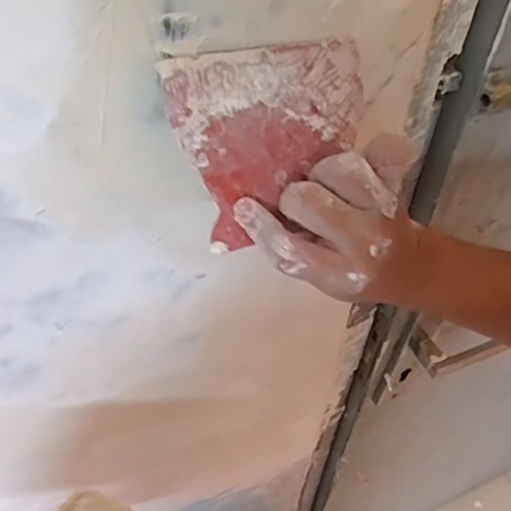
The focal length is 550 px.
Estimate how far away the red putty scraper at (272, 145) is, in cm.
31.9
